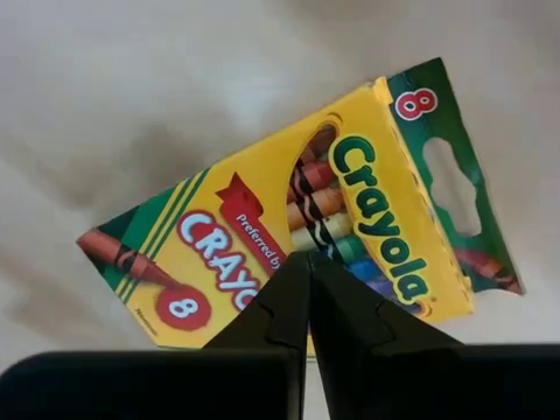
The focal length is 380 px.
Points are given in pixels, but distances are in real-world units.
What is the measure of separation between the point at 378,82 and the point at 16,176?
11.0 centimetres

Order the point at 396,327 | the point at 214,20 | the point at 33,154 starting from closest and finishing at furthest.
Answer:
the point at 396,327 → the point at 214,20 → the point at 33,154

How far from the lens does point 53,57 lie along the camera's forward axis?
0.10m

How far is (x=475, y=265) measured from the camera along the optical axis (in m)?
0.11

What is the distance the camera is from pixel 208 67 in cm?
9.7

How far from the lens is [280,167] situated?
9.9 centimetres

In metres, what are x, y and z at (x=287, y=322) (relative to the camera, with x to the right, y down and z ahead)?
(0.001, 0.020, 0.068)

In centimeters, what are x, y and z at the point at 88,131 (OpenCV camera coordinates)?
(-5.5, -2.2, 10.8)

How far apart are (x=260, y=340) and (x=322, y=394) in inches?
3.53

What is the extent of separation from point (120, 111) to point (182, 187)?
2.7 centimetres

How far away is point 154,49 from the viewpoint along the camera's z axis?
9.7cm

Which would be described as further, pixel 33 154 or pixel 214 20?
pixel 33 154

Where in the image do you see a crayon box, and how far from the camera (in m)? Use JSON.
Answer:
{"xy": [302, 222], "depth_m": 0.102}

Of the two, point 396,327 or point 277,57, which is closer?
point 396,327

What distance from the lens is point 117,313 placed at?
13.3cm

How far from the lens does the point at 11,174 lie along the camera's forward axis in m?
0.12

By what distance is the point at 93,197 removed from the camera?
11.6 centimetres

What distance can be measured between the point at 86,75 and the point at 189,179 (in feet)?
0.13
